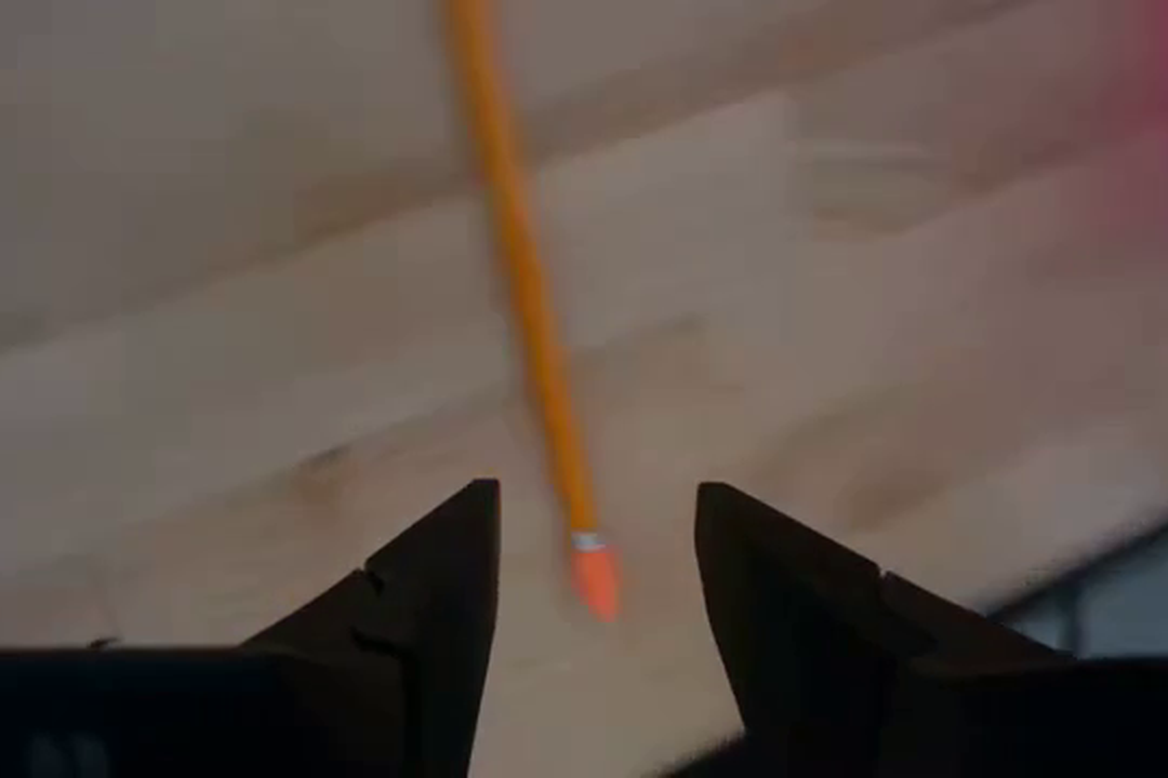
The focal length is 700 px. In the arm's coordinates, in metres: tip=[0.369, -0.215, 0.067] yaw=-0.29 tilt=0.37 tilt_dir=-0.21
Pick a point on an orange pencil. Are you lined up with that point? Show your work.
Orange pencil: pixel (520, 282)
Where the gripper would land: (478, 388)
Error right in the image ≈ 0.011 m
Error up in the image ≈ 0.026 m
Image right, in the arm's axes = (cos(yaw), sin(yaw)) = (cos(-0.29), sin(-0.29)) = (0.958, -0.286)
Image up, in the arm's axes = (-sin(yaw), cos(yaw)) = (0.286, 0.958)
Move = error right · image right + error up · image up = 0.011 · (0.958, -0.286) + 0.026 · (0.286, 0.958) = (0.018, 0.022) m
Target = tip + move = (0.369, -0.215) + (0.018, 0.022) = (0.387, -0.193) m
Length of the move = √(0.018² + 0.022²) = 0.028 m
Lined up (within 0.02 m)? 0.028 ≥ 0.02, so no
